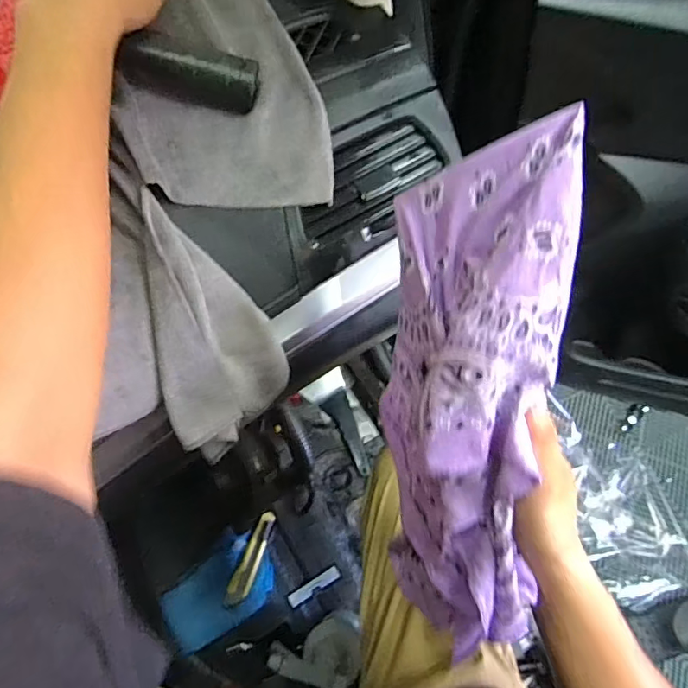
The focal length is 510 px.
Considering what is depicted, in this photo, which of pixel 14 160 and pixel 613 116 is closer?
pixel 14 160

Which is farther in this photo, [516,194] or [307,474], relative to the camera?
[307,474]

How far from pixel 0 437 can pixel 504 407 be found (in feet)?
0.85

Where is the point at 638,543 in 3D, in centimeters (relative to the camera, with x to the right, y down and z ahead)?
(70.4, 47.7, 121.7)

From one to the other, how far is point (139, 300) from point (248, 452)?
1.669 feet

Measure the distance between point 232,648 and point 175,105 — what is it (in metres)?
0.83

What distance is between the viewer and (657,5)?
0.38 metres

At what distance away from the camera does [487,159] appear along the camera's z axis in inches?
12.23

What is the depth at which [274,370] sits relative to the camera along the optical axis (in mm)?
411

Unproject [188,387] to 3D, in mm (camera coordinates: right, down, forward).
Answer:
(-109, 31, 357)

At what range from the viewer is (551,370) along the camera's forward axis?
0.29 meters

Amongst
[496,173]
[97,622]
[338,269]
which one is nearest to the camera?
[97,622]

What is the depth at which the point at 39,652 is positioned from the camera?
0.17 meters

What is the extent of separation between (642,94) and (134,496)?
88.0 centimetres

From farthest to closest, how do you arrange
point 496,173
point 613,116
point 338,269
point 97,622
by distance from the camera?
1. point 613,116
2. point 338,269
3. point 496,173
4. point 97,622

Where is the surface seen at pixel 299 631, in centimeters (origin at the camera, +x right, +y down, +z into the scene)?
(-7.6, 49.0, 86.8)

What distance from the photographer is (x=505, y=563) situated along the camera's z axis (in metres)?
0.31

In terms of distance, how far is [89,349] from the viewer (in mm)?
247

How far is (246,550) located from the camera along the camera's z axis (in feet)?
2.91

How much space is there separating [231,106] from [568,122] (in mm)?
217

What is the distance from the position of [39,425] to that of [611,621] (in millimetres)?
361

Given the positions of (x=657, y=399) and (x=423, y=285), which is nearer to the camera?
(x=423, y=285)

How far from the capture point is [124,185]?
0.32m
